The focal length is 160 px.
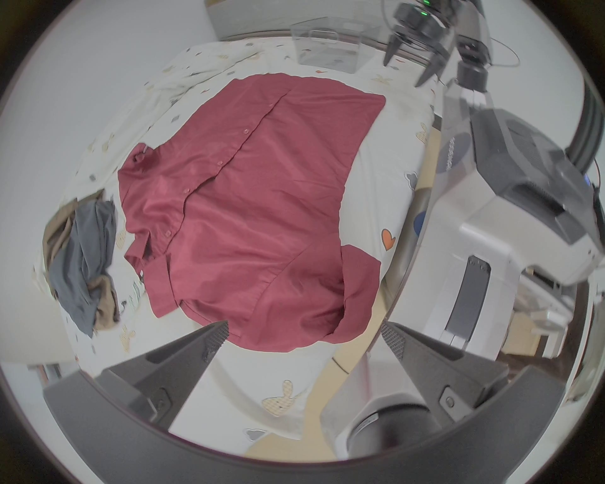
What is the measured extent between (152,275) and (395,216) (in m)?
0.432

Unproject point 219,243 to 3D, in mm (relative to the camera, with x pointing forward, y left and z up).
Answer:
(230, 125, -1)

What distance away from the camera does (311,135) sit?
28.9cm

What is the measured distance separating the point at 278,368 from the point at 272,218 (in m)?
0.229

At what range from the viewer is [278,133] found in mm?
298

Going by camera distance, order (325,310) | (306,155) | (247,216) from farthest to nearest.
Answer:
1. (306,155)
2. (247,216)
3. (325,310)

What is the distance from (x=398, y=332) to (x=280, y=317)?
0.543ft

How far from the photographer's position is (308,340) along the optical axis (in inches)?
6.88

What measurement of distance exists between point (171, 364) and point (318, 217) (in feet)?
0.721

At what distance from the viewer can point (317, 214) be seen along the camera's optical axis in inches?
9.30

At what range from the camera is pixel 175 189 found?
264mm

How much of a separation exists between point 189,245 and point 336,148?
1.009ft

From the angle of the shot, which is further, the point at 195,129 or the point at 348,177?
the point at 195,129

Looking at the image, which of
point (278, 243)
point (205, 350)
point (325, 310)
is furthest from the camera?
point (278, 243)

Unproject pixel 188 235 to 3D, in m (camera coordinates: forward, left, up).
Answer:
(0.243, 0.192, 0.012)

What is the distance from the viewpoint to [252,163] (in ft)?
0.935

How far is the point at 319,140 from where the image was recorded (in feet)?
0.933

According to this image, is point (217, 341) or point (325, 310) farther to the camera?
point (325, 310)

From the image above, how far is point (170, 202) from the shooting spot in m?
0.263

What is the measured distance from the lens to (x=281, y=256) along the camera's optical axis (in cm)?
21.3

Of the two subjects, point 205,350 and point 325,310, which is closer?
point 205,350

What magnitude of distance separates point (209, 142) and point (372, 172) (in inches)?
13.31

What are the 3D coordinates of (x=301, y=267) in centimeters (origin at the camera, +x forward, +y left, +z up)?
(20.8, 0.1, -3.2)
